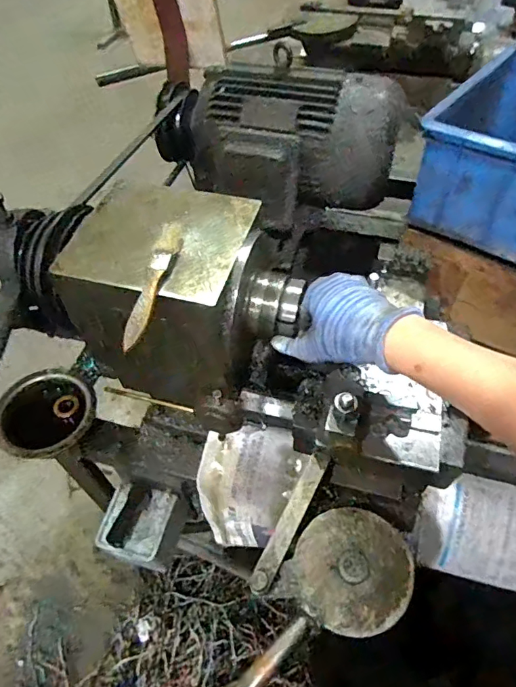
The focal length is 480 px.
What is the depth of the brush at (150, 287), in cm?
43.6
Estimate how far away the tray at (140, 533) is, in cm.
65.6
